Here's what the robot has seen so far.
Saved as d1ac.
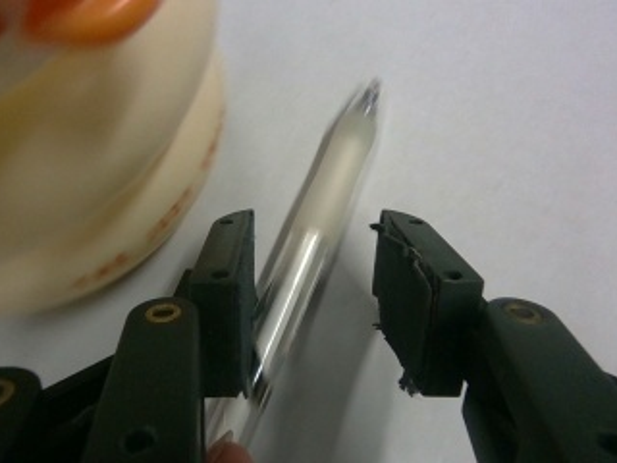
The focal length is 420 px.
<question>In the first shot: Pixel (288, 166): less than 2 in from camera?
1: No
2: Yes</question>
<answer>1</answer>
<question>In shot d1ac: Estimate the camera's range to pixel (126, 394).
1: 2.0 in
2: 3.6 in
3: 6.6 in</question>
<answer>1</answer>
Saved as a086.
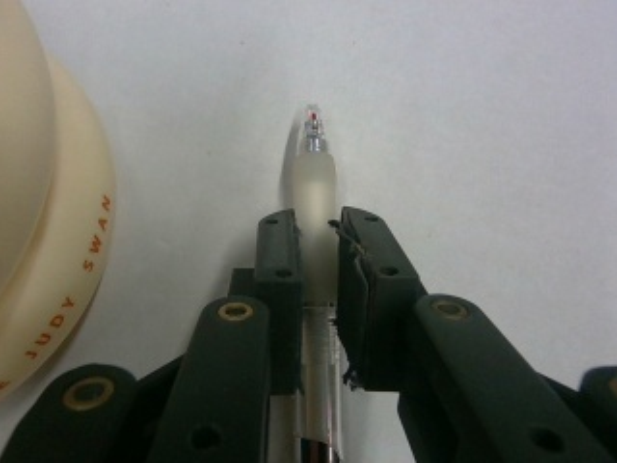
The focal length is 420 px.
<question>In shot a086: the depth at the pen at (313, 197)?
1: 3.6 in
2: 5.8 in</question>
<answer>1</answer>
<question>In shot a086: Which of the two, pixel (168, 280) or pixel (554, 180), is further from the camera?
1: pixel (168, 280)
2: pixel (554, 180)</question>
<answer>2</answer>
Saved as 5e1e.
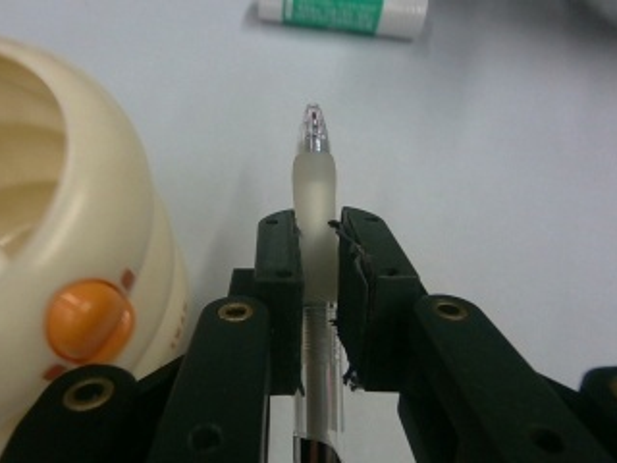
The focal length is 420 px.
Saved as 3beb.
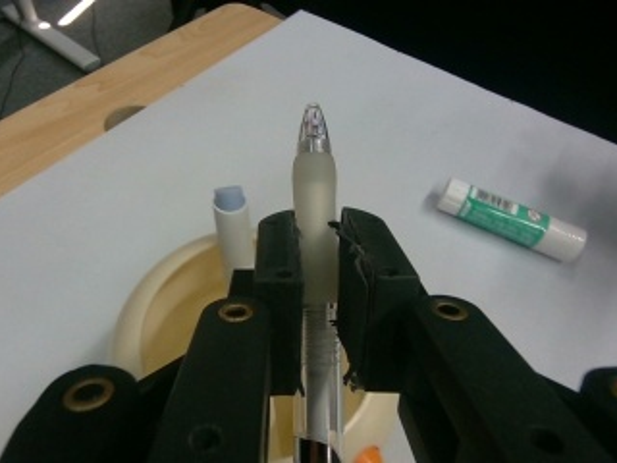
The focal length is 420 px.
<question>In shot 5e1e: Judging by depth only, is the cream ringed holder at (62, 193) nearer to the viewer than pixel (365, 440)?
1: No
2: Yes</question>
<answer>2</answer>
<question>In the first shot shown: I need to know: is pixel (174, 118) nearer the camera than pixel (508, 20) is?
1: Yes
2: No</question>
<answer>1</answer>
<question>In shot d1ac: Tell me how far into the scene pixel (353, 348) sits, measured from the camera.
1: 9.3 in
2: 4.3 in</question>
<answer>2</answer>
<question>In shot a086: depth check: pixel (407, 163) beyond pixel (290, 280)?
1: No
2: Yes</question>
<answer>2</answer>
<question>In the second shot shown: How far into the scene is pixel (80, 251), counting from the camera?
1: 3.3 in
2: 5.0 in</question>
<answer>1</answer>
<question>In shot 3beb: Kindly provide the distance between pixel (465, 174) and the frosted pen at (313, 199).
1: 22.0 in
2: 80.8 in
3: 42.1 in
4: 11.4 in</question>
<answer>4</answer>
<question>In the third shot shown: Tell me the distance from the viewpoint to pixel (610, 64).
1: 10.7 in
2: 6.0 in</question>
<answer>1</answer>
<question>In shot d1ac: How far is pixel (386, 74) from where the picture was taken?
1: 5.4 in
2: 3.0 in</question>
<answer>1</answer>
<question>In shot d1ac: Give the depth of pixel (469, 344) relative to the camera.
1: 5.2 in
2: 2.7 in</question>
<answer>2</answer>
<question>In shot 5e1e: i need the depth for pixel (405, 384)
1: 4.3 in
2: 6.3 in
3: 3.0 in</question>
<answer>3</answer>
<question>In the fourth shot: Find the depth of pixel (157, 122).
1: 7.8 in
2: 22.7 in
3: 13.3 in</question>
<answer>3</answer>
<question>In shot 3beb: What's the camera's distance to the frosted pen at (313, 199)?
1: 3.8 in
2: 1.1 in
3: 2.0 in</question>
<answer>1</answer>
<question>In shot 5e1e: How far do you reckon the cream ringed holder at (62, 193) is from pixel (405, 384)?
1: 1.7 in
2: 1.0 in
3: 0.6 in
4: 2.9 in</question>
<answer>4</answer>
